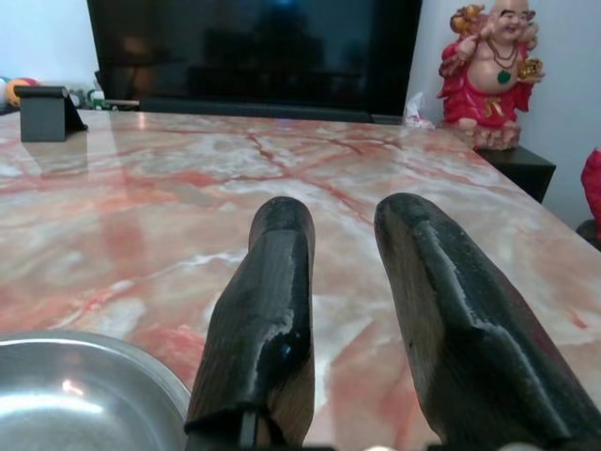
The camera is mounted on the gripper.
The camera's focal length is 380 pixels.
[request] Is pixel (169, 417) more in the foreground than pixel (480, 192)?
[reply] Yes
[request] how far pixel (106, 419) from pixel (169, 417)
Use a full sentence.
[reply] The actual distance between pixel (106, 419) and pixel (169, 417) is close to 0.035 m.
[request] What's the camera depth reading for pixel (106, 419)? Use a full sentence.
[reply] The distance between the camera and pixel (106, 419) comes out to 0.170 m.
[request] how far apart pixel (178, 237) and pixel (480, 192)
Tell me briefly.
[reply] The 3D distance between pixel (178, 237) and pixel (480, 192) comes to 0.362 m.
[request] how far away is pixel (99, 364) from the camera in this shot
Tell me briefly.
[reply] From the lens, pixel (99, 364) is about 0.178 m away.
